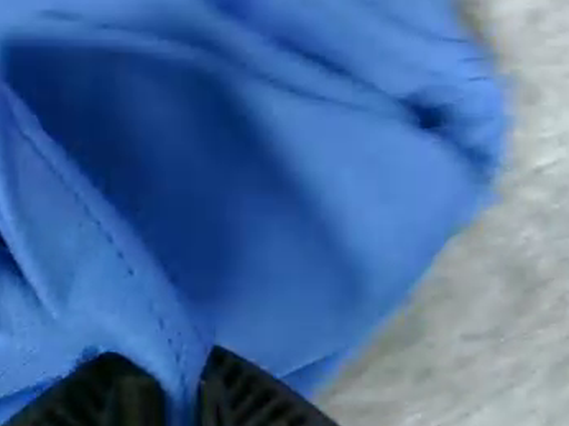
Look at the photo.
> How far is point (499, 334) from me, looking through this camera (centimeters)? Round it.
21 cm
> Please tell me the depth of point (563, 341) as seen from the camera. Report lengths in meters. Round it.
0.21 m
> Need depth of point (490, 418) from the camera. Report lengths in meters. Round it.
0.21 m
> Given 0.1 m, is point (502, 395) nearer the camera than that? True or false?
False
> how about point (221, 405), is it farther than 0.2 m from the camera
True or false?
False
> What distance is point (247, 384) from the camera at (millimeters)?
111 mm
